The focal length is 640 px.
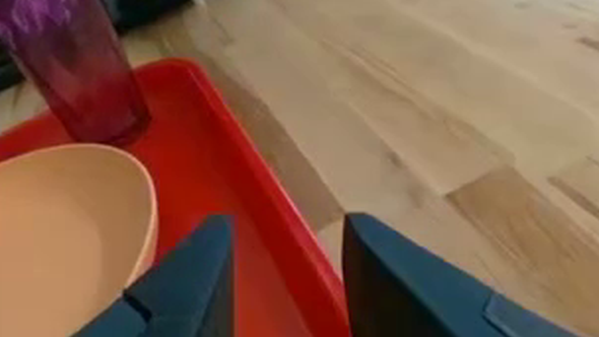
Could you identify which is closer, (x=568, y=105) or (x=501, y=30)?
(x=568, y=105)

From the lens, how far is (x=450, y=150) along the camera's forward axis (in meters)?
0.365

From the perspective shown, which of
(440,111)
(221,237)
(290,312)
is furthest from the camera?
(440,111)

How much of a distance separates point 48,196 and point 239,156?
0.144 meters

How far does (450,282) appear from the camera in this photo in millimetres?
83

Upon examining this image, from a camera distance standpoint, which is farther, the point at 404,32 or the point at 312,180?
the point at 404,32

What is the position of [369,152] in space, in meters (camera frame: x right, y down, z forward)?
(0.040, -0.010, 0.387)

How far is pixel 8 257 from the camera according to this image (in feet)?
1.339

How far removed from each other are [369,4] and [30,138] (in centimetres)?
31.2

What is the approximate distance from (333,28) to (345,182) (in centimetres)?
20.6

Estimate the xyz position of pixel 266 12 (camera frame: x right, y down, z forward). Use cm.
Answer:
(-3.3, -15.1, 61.5)

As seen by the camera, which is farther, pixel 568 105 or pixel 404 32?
pixel 404 32

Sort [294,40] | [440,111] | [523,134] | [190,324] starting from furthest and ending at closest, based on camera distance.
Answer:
[294,40], [440,111], [523,134], [190,324]

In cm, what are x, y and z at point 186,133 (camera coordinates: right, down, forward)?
(-8.5, -2.7, 47.0)

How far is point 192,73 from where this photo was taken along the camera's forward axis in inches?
19.17

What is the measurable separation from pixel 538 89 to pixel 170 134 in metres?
0.253

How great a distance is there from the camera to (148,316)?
6.8 cm

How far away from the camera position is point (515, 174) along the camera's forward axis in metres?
0.334

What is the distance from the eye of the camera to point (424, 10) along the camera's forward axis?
0.510 meters

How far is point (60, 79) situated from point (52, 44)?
0.028 metres

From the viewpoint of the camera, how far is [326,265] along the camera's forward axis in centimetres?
29.0

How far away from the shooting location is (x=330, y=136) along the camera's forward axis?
414 mm

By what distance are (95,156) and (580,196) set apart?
0.920ft
